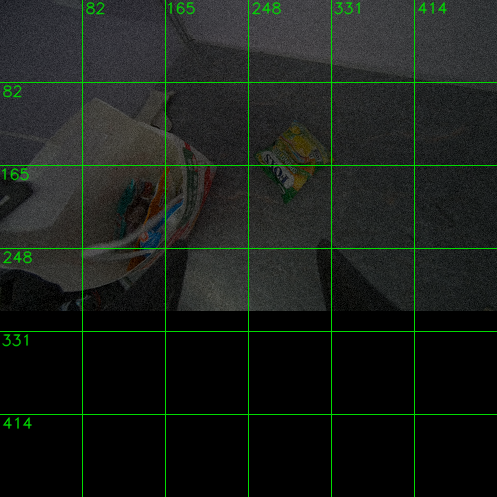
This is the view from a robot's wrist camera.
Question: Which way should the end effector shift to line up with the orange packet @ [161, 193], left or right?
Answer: Left

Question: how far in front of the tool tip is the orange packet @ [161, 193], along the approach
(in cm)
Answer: 15.4 centimetres

